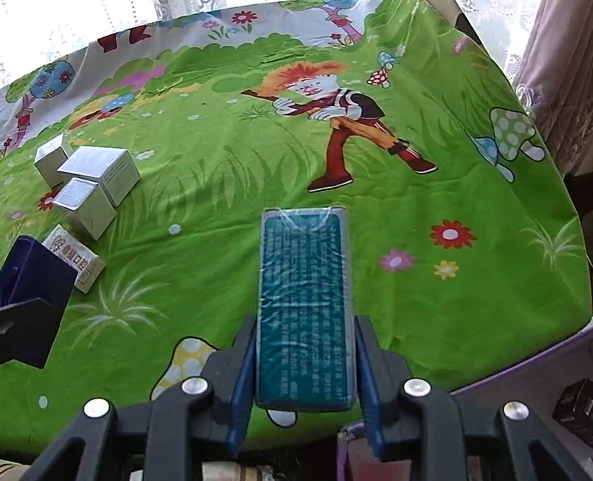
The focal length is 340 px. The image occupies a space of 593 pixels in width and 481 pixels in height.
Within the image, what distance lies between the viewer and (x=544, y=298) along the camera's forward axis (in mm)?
190

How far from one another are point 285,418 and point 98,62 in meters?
0.624

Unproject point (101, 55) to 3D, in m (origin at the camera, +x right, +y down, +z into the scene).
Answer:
(-0.357, -0.333, 0.466)

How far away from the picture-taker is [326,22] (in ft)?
1.558

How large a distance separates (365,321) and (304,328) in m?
0.022

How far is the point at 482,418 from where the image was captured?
66mm

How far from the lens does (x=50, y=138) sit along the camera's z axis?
394 mm

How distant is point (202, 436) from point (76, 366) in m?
0.190

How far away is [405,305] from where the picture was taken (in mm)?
203

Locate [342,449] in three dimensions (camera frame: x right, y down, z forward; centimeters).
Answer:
(2.3, 10.8, 14.9)

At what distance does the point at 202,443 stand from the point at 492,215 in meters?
0.253

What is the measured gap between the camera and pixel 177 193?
28.1 cm

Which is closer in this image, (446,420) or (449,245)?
(446,420)

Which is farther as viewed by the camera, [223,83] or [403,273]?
[223,83]

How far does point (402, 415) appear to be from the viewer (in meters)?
0.072

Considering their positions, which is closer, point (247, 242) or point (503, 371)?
point (503, 371)

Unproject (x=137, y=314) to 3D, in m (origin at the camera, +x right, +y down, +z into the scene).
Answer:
(-0.113, 0.052, 0.215)

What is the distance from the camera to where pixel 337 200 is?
0.262m

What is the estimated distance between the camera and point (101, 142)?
0.357m

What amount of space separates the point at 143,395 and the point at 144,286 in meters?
0.081

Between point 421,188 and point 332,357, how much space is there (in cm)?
20.6

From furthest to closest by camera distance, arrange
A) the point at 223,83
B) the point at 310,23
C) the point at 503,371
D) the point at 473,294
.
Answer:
the point at 310,23
the point at 223,83
the point at 473,294
the point at 503,371

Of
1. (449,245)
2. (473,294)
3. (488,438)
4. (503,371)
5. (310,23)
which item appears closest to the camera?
(488,438)
